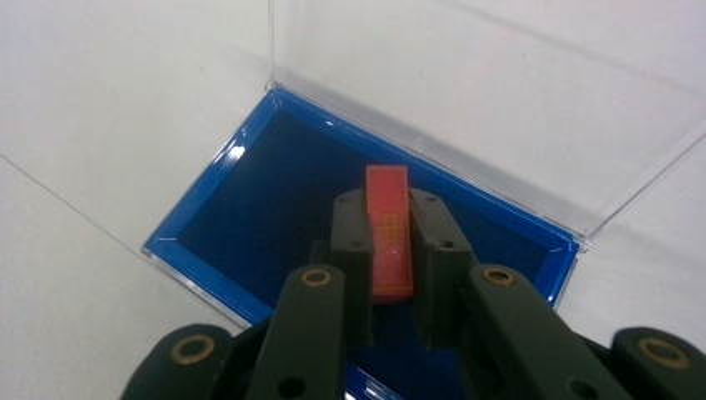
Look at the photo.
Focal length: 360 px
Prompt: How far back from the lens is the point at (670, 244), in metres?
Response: Roughly 0.138 m.

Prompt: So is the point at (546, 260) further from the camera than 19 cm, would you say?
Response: No.

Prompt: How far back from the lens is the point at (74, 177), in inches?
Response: Close to 6.4 in.

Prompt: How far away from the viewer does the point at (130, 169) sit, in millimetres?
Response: Depth: 164 mm.

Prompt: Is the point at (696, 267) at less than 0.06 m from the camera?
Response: No.

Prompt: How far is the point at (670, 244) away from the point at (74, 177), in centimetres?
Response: That's roughly 25.2 cm.

